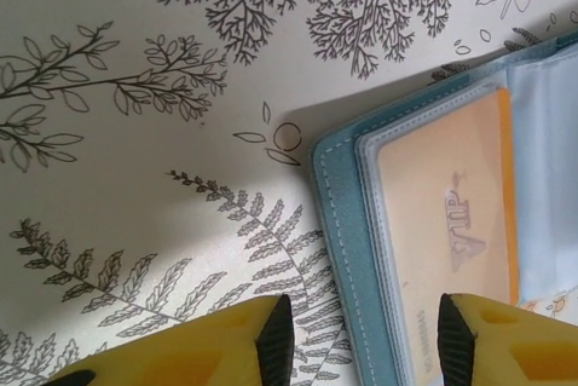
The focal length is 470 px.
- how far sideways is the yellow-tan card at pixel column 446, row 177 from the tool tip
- right 2.3 cm
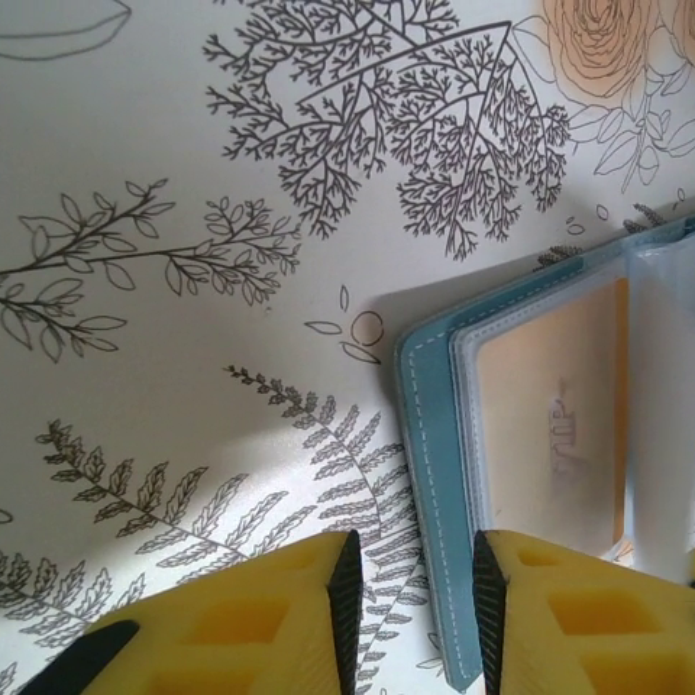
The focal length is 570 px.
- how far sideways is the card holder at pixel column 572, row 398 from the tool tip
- right 3.9 cm
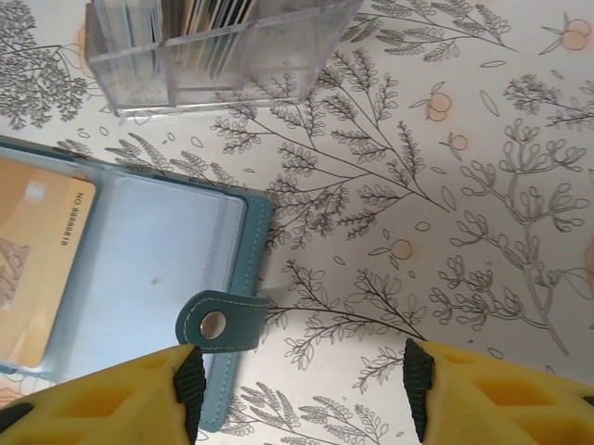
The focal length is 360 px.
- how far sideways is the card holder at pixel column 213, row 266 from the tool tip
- left 3.8 cm
